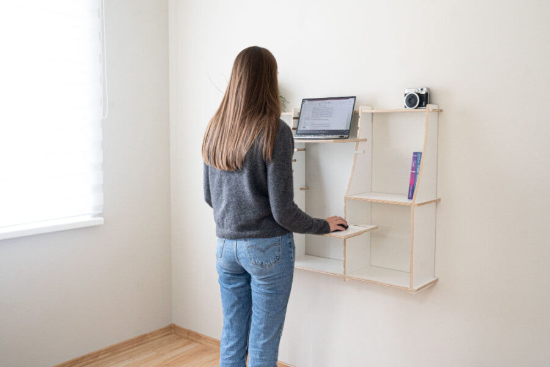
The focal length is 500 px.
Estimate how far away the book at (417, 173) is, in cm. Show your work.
Endpoints: (420, 151), (413, 194)
Physical size ≈ 17.6 cm
Size in the image = √((420 − 413)² + (194 − 151)²) = 44 px
Depth = focal length × physical size ÷ size in the image = 500 × 17.6 ÷ 44 = 200.0 cm
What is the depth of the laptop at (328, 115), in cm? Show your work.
Endpoints: (298, 117), (352, 117)
Physical size ≈ 25.2 cm
Size in the image = 352 − 298 = 54 px
Depth = focal length × physical size ÷ size in the image = 500 × 25.2 ÷ 54 = 233.3 cm
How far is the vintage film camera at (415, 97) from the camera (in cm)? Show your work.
Endpoints: (404, 98), (430, 98)
Physical size ≈ 10.7 cm
Size in the image = 430 − 404 = 26 px
Depth = focal length × physical size ÷ size in the image = 500 × 10.7 ÷ 26 = 205.8 cm
